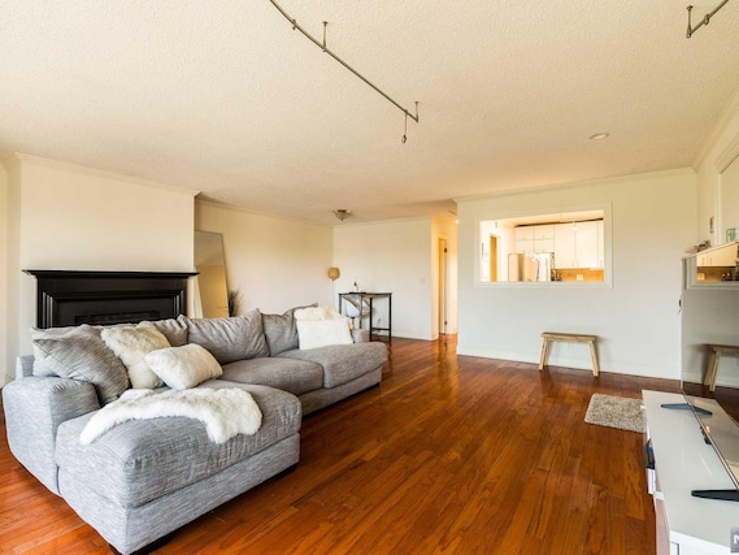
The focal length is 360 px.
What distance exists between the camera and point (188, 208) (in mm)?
5045

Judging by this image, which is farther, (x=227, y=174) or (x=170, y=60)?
(x=227, y=174)

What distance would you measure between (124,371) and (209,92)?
6.27ft

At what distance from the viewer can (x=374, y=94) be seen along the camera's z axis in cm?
250

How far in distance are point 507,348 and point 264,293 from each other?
433 centimetres

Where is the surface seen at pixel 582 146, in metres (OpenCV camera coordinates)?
(2.01, -1.24, 3.41)

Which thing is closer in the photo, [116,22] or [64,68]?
[116,22]

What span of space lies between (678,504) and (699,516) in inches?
2.4

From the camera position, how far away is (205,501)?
1764mm

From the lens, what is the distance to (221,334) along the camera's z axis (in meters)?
3.26

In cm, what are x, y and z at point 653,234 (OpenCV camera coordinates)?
(339, -51, 428)

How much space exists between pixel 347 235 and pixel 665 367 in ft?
19.5

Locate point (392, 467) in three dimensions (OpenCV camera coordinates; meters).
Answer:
(0.15, 1.19, 2.28)

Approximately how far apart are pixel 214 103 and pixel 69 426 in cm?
219

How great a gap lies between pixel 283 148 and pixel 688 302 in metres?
3.30

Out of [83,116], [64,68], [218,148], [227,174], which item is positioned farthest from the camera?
[227,174]

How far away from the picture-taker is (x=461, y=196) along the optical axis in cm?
544

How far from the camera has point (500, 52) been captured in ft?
6.60

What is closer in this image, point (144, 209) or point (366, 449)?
point (366, 449)

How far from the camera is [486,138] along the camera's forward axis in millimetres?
3228

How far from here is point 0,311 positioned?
410 centimetres

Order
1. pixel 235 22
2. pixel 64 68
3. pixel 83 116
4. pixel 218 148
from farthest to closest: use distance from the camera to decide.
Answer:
pixel 218 148 → pixel 83 116 → pixel 64 68 → pixel 235 22

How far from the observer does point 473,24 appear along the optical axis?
1786mm
